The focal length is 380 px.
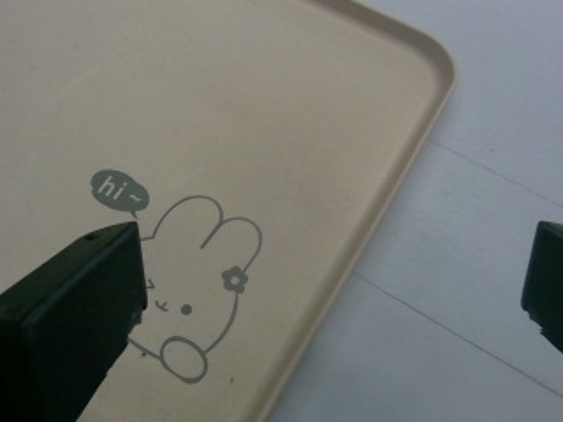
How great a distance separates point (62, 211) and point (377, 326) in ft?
0.515

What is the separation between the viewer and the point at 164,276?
0.174 meters

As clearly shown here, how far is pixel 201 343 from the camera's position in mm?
164

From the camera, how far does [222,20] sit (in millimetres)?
240

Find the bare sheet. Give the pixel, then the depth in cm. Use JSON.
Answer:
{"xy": [542, 132], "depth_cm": 21.6}

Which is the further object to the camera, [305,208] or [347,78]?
[347,78]

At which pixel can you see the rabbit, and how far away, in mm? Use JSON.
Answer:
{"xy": [197, 283], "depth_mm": 174}

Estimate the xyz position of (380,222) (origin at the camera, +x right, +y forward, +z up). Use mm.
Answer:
(50, 190, -6)

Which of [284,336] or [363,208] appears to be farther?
[363,208]

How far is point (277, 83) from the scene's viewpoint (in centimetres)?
22.1

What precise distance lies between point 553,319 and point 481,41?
0.220 m

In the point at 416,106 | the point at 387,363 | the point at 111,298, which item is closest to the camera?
the point at 111,298

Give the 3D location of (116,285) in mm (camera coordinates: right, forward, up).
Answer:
(-33, 78, -15)

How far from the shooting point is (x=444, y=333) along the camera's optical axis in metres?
0.170

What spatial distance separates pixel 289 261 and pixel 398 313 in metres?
0.056

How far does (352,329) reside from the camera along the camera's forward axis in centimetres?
17.0

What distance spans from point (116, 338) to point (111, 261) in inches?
0.65

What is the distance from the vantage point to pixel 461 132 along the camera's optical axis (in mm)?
214

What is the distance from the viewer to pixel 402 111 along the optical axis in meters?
0.215
